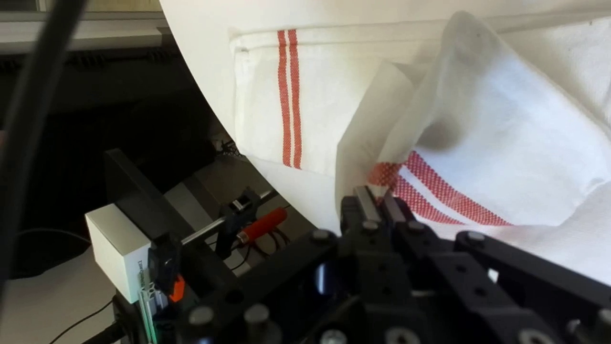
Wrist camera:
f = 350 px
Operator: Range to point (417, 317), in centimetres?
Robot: 7.7 centimetres
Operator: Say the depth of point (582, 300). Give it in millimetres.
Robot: 94 millimetres
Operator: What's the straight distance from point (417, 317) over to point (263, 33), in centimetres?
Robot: 32.9 centimetres
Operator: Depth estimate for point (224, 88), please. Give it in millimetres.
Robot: 425 millimetres
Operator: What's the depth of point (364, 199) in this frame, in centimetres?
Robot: 15.4 centimetres
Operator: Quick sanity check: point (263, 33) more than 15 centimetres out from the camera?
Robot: Yes
